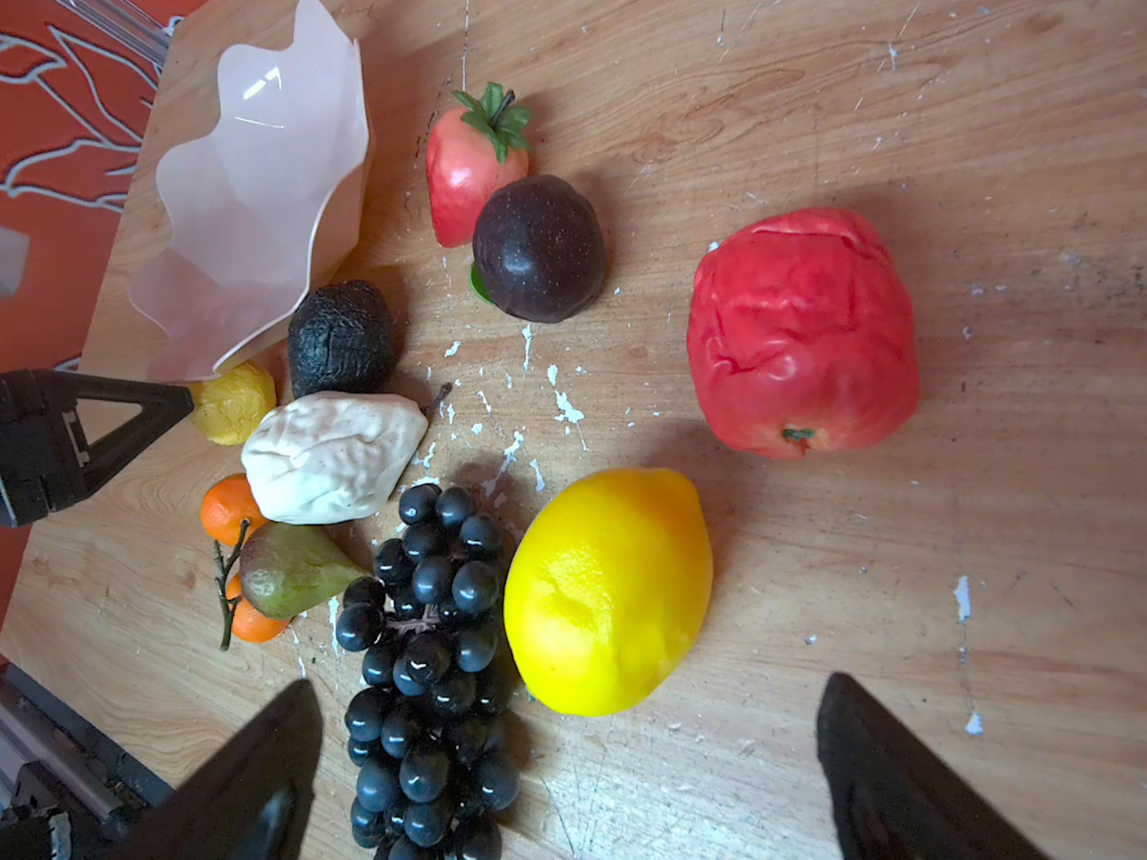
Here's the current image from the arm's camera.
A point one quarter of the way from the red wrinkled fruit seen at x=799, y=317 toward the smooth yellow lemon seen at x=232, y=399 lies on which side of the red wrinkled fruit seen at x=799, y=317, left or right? left
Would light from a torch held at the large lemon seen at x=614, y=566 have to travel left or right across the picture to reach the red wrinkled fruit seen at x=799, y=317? right
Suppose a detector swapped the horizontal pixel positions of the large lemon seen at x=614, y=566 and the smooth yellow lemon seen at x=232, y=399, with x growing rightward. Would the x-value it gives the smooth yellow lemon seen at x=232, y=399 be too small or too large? too large
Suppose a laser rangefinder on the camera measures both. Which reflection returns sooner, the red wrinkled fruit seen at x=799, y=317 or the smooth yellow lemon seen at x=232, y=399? the red wrinkled fruit
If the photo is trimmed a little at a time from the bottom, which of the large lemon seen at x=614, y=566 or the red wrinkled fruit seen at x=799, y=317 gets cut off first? the large lemon
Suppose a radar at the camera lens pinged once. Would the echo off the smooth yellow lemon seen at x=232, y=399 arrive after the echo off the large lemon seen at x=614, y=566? yes
